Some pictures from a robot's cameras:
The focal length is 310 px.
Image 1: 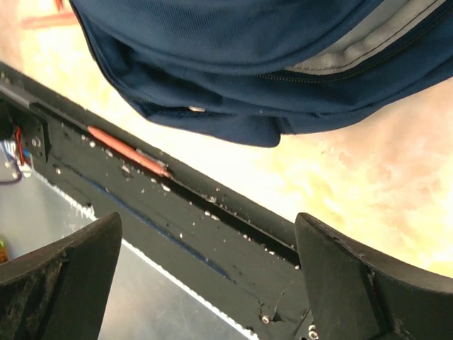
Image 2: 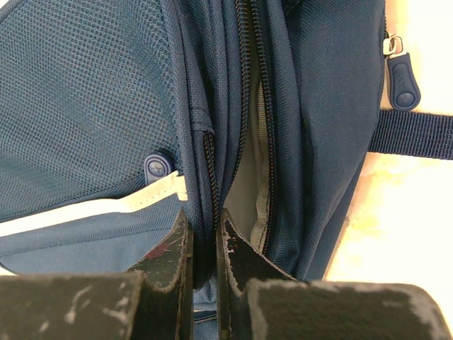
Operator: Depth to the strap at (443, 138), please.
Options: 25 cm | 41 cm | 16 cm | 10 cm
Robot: 16 cm
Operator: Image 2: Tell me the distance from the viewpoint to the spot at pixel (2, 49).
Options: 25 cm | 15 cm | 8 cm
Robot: 15 cm
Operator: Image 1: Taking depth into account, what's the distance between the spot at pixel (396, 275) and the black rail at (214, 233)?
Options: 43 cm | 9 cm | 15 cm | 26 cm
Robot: 26 cm
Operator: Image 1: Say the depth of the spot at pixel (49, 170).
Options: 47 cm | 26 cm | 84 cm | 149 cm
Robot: 47 cm
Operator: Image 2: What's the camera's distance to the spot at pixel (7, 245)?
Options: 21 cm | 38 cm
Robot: 21 cm
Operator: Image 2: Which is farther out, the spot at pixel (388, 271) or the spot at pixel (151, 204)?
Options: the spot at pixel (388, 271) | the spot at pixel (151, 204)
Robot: the spot at pixel (388, 271)
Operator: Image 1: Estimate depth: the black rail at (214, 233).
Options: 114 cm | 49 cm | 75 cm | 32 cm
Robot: 32 cm
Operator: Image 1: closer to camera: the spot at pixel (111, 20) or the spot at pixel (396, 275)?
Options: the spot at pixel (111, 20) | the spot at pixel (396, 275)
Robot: the spot at pixel (396, 275)
